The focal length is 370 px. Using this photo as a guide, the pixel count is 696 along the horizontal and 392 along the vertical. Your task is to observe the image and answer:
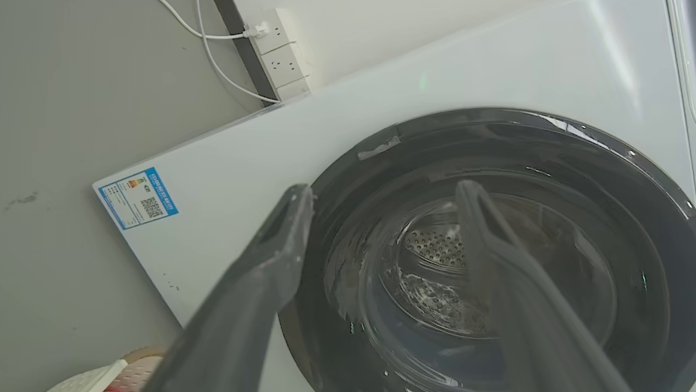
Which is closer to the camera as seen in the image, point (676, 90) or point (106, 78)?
point (676, 90)

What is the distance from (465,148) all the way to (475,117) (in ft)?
0.11

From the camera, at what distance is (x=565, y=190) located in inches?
13.93

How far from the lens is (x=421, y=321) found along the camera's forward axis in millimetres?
541

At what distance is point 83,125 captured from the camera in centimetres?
61.3

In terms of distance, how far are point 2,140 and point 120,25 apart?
34.2 cm

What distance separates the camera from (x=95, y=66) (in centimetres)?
66.2

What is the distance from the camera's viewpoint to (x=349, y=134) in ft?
1.35

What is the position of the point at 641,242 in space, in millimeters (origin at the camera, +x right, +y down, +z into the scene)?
(299, 49, 345)

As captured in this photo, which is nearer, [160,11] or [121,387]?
[121,387]

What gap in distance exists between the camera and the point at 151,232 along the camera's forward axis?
0.57m

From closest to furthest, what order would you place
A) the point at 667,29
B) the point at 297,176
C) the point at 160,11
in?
the point at 667,29, the point at 297,176, the point at 160,11

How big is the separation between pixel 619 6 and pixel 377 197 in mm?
296

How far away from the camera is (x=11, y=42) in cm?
54.9

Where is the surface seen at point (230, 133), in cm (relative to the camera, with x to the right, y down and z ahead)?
(-14.1, -7.6, 46.1)

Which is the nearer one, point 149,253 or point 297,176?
point 297,176

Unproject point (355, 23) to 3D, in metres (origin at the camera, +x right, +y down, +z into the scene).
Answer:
(0.020, -0.462, 0.963)

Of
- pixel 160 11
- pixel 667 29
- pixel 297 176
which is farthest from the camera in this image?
pixel 160 11

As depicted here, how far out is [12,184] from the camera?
505 millimetres

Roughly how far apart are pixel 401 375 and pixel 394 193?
10.90 inches

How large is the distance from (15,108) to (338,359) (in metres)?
0.56

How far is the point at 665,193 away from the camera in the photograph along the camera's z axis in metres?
0.31

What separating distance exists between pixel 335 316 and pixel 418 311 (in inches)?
4.83
